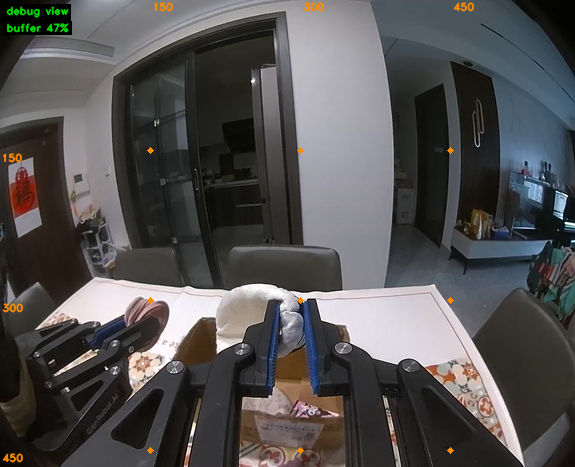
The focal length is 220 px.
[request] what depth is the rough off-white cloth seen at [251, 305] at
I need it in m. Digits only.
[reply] 0.14
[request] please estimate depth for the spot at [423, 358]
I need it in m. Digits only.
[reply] 0.36
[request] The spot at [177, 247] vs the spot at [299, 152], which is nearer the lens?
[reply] spot at [299, 152]
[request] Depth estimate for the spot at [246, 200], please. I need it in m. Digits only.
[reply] 3.33
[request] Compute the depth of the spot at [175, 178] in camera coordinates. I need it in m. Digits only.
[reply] 1.50
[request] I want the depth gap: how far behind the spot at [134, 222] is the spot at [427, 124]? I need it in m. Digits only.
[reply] 0.64
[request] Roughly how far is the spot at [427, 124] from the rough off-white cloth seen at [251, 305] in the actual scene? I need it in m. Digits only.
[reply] 3.36
